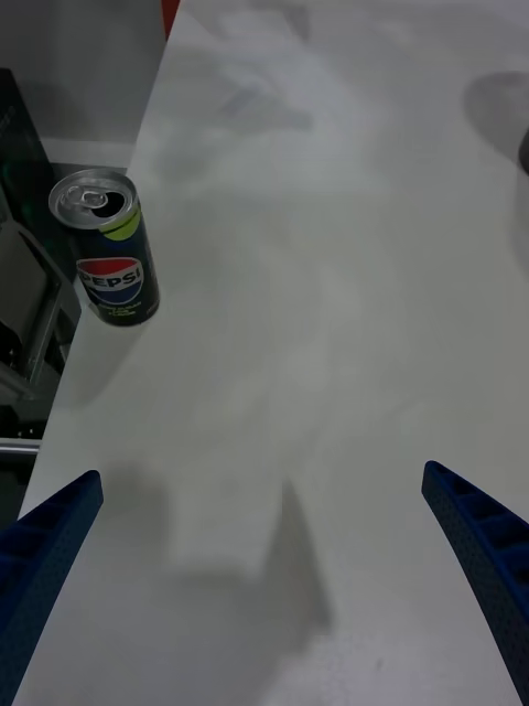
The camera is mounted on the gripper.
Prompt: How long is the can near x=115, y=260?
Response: 10.8 cm

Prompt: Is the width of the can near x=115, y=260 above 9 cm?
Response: no

